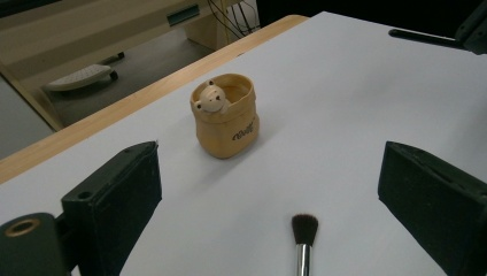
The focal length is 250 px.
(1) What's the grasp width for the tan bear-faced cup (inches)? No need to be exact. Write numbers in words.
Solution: three inches
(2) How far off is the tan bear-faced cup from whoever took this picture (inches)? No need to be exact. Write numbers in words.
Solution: eleven inches
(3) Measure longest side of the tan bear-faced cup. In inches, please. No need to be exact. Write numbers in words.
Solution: four inches
